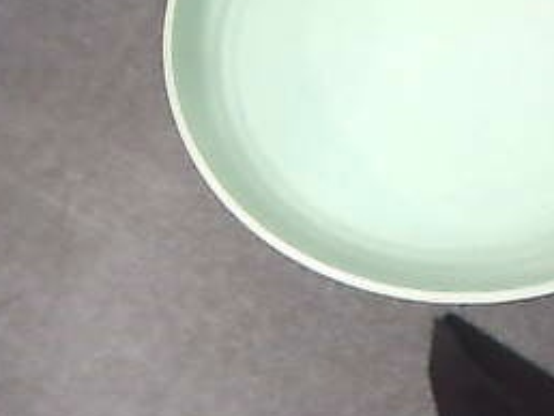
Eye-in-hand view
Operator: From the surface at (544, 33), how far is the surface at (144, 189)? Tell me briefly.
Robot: Best guess: 0.153 meters.
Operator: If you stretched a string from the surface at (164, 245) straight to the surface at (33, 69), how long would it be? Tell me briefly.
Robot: roughly 0.097 meters
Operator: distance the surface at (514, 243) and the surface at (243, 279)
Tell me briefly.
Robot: Best guess: 0.091 meters.
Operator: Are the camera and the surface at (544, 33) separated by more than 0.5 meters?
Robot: No
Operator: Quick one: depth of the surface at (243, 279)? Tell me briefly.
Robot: 0.345 meters, roughly.
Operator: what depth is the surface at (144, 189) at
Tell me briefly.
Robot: Roughly 0.362 meters from the viewpoint.
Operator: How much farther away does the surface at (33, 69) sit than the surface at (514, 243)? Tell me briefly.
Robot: 0.061 meters behind.
